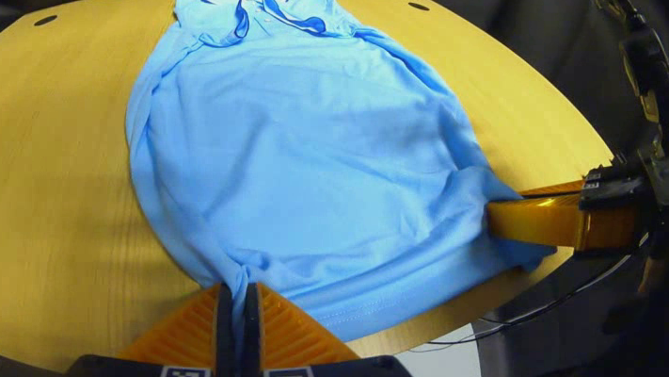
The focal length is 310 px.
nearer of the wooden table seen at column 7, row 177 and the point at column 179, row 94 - the wooden table seen at column 7, row 177
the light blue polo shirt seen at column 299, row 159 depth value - 20.5 centimetres
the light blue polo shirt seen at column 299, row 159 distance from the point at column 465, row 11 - 79.4 centimetres
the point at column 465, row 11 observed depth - 65.0 centimetres
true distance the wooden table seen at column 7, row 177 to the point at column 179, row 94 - 17.3 centimetres
